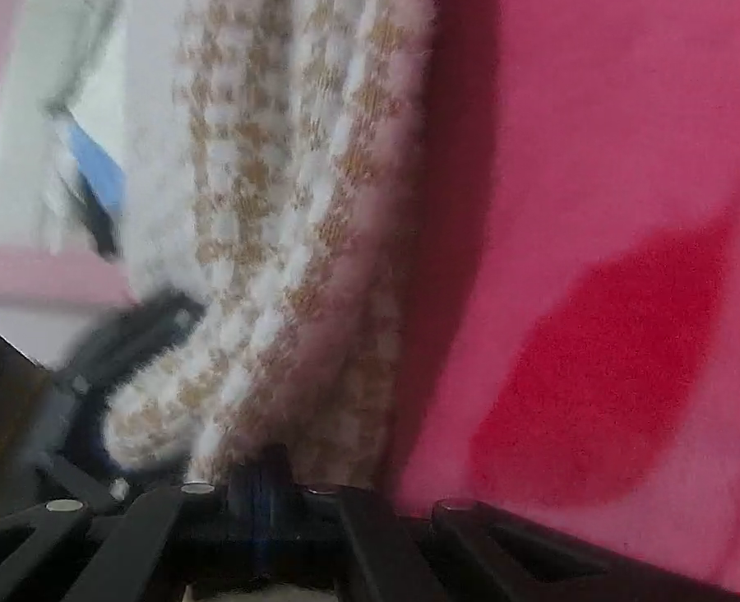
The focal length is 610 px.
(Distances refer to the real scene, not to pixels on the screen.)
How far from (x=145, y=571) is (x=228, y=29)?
13.2 centimetres

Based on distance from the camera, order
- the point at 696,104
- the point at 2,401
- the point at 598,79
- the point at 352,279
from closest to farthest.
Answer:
the point at 696,104, the point at 598,79, the point at 352,279, the point at 2,401

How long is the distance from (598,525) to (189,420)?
11.3cm

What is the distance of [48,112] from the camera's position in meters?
1.229

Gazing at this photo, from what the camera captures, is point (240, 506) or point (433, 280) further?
point (433, 280)

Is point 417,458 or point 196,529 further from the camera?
point 417,458

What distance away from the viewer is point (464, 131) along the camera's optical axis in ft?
0.473

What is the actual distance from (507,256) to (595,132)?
33 millimetres

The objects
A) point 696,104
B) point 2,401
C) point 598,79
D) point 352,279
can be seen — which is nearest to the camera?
point 696,104

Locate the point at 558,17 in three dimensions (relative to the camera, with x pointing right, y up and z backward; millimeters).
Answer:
(44, 62, -123)

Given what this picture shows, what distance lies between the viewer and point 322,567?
0.300 ft

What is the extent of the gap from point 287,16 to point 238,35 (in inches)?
0.55

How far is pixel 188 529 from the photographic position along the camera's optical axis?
8.9 cm

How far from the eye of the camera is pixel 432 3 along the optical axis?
5.14 inches

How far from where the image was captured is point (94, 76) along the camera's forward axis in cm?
81.7

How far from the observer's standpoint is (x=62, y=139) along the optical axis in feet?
2.732

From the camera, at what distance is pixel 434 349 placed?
0.479 feet

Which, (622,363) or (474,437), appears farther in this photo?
(474,437)

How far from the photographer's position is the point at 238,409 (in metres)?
0.148

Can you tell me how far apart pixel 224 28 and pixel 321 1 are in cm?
2.8

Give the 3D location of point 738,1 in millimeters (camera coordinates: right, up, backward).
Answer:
(64, 49, -80)

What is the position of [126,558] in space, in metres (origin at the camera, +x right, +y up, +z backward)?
(-0.031, -0.034, -0.070)
